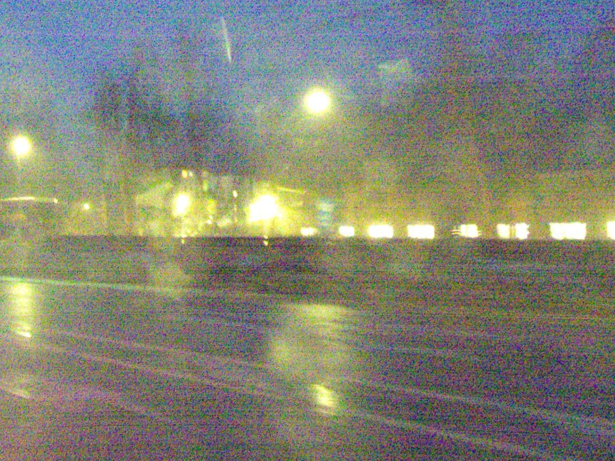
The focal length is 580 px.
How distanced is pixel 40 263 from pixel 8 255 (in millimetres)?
4950

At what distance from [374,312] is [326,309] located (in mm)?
857

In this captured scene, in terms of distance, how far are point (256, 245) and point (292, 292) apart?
7.99 m

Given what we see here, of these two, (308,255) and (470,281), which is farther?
(308,255)

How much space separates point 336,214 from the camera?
35149 millimetres

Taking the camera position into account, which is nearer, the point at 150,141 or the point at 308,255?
the point at 308,255

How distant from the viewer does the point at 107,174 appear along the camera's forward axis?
72.2 metres

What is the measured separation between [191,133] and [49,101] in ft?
85.0

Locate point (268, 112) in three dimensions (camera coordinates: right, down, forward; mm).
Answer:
(-3786, -10974, 55054)

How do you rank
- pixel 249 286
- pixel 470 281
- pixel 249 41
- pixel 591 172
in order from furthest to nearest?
pixel 591 172 → pixel 249 286 → pixel 470 281 → pixel 249 41

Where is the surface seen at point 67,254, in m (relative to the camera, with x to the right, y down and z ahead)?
(-9.14, 0.91, 20.96)

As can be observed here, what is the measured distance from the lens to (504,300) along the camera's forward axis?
10620mm

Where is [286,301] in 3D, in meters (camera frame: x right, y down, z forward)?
(-0.45, 1.38, 11.69)

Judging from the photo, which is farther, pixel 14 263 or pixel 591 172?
pixel 591 172

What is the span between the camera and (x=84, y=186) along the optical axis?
75.3 meters

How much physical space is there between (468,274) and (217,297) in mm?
5152

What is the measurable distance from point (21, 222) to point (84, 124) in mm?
12282

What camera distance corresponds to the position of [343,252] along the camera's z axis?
1598 cm

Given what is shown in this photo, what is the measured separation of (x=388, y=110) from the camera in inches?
2050

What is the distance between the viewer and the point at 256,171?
202 feet

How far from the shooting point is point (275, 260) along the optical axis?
49.1 ft

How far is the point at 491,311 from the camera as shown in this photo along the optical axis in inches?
405

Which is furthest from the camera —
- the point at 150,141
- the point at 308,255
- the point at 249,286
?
the point at 150,141
